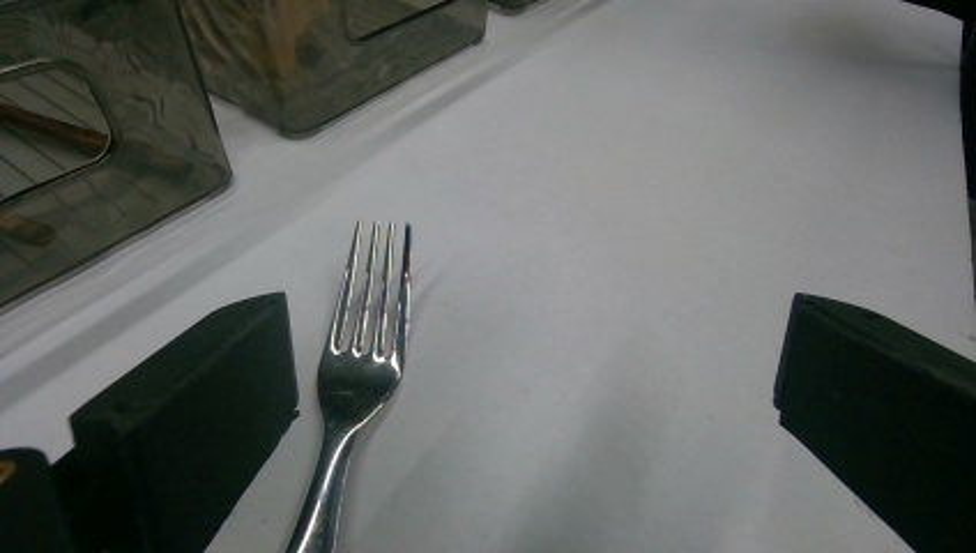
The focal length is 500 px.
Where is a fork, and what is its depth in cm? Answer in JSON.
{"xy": [360, 365], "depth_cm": 14.7}
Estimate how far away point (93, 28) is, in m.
0.131
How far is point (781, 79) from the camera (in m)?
0.310
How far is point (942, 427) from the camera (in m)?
0.058
